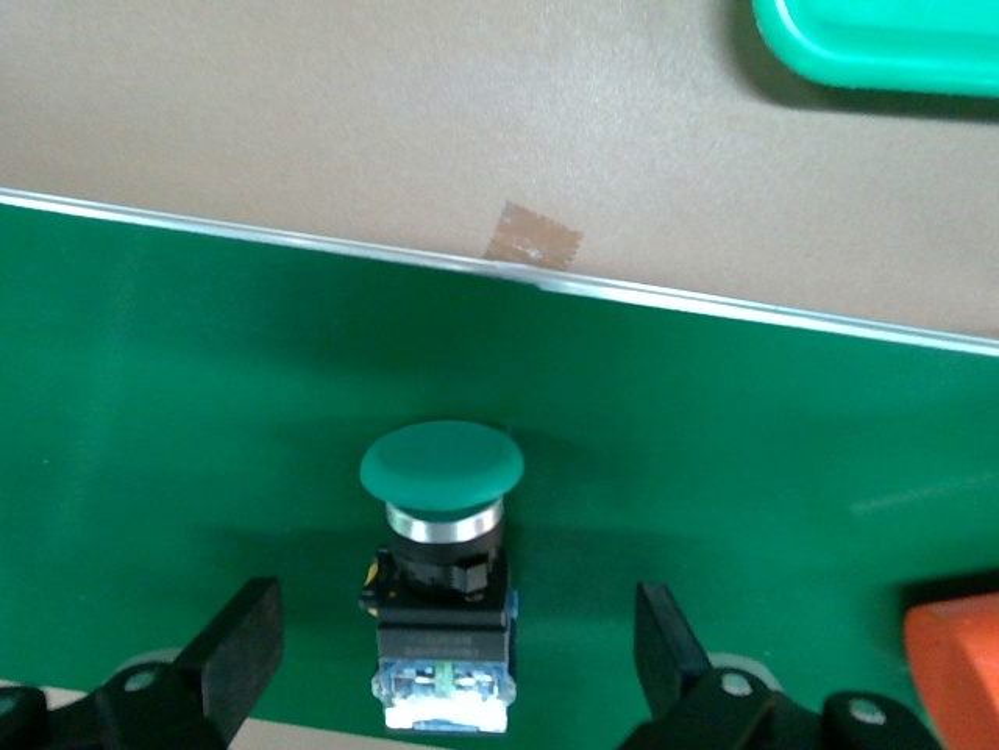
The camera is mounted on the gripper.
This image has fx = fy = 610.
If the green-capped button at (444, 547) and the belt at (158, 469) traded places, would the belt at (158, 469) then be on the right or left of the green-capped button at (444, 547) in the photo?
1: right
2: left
1: right
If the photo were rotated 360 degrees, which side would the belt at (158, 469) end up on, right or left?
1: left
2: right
1: left
